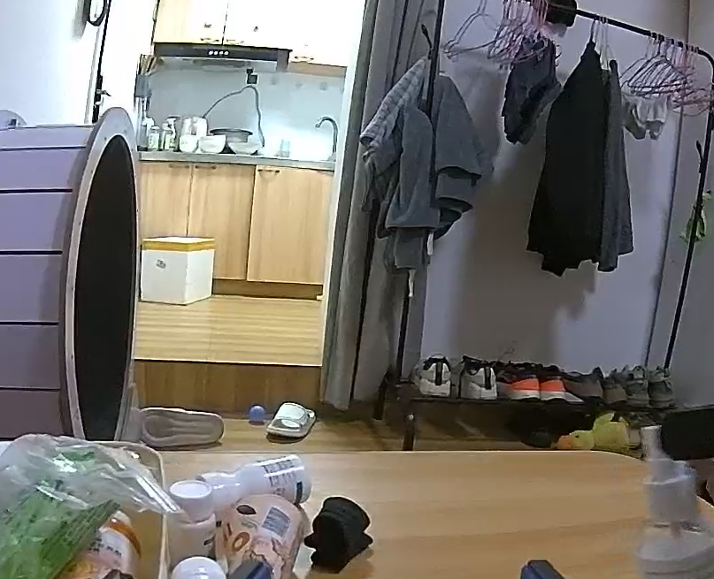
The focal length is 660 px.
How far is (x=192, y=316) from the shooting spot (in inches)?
115.27

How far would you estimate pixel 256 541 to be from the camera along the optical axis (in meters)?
0.313

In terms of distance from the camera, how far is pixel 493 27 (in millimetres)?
1989

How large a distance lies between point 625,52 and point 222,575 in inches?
87.41

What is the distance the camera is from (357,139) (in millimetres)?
2062

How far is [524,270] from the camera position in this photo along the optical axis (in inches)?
87.65

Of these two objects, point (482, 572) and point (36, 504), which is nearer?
point (36, 504)

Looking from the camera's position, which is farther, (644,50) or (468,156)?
(644,50)

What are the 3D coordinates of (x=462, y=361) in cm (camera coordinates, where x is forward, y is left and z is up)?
(211.0, -34.0, -22.9)

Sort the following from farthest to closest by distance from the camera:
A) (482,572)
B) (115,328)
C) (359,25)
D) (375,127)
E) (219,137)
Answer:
(219,137) → (359,25) → (375,127) → (115,328) → (482,572)

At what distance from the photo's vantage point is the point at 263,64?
151.00 inches

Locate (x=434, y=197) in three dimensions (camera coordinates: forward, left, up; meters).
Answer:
(1.837, -0.214, 0.262)

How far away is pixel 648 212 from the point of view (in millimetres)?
2254

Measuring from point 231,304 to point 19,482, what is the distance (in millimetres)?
3075

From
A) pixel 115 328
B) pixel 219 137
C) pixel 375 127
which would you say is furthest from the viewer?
pixel 219 137

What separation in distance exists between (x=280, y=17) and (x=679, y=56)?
2393 mm

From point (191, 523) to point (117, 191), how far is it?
1416 millimetres

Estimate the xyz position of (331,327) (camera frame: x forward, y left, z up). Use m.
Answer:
(2.129, 0.083, -0.122)

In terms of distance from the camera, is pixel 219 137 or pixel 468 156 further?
pixel 219 137

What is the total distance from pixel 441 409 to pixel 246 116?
2.500 m

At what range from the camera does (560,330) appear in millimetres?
2265

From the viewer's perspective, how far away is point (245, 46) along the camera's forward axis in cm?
365.2

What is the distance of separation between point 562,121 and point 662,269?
828 mm
